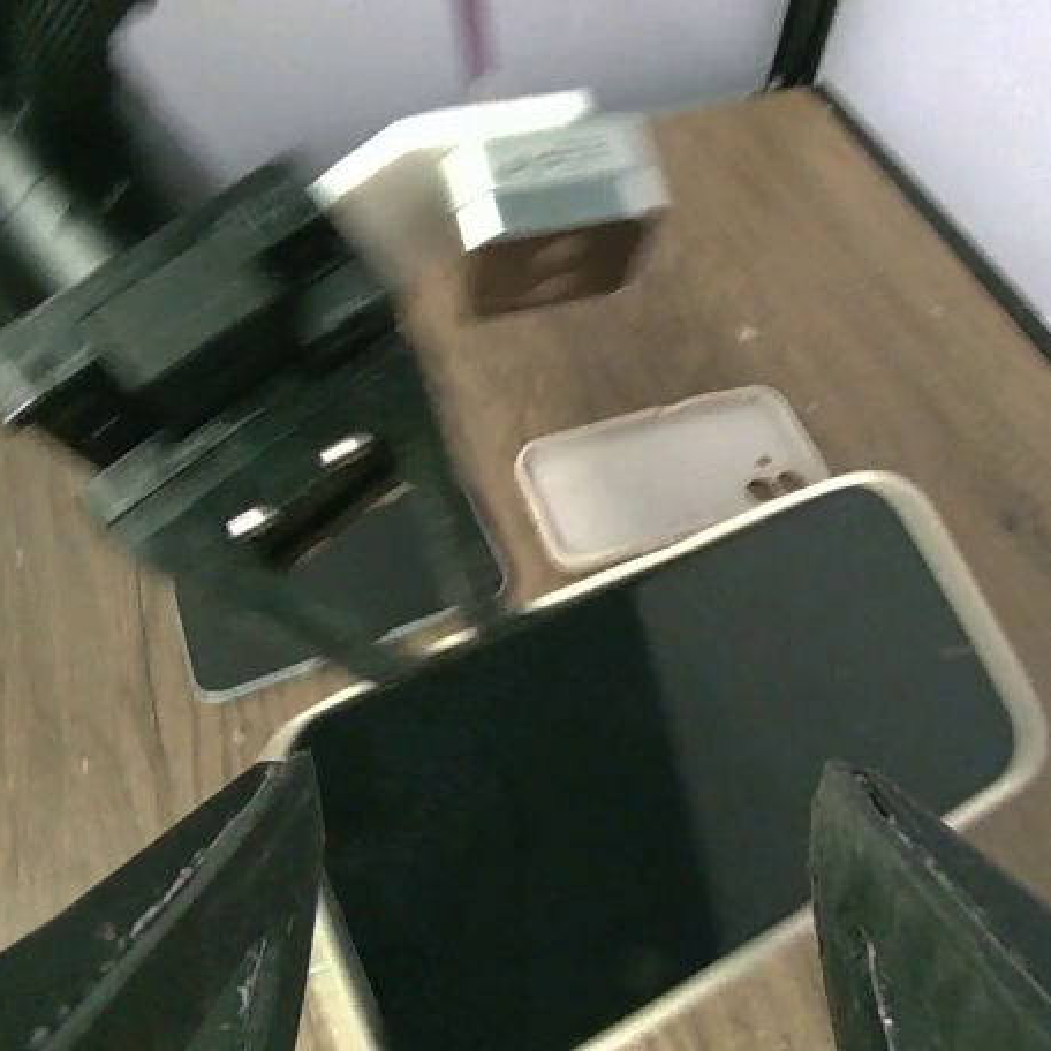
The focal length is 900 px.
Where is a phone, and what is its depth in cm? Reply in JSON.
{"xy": [565, 814], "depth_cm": 16.5}
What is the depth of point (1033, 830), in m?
0.382
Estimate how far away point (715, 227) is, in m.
0.585
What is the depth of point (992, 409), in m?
0.512
